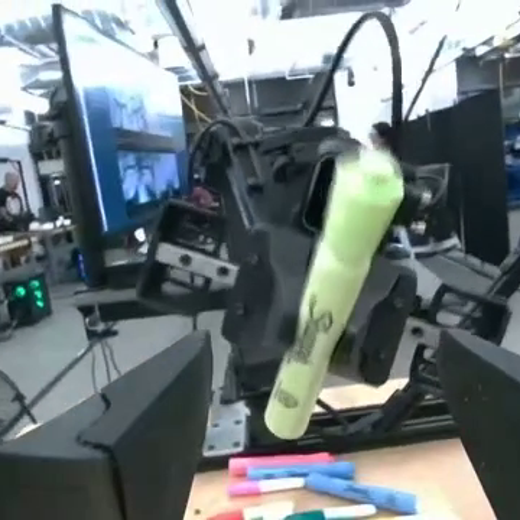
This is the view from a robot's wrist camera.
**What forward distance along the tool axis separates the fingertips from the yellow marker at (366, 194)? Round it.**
Around 4 cm.

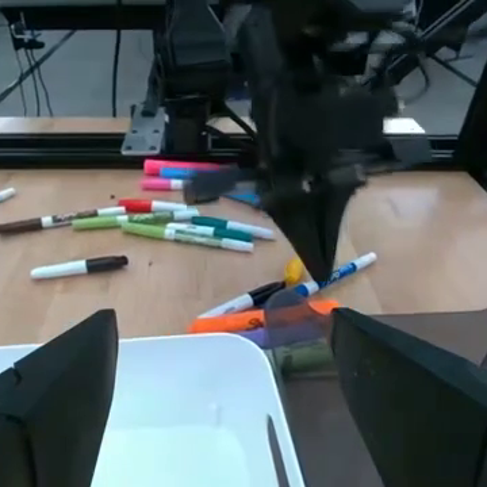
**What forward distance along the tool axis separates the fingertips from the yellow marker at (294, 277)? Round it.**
Around 26 cm.

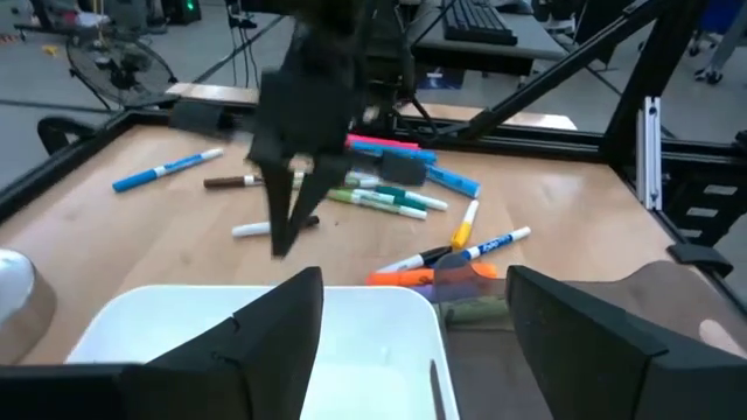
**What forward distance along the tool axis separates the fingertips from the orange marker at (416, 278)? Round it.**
Around 21 cm.

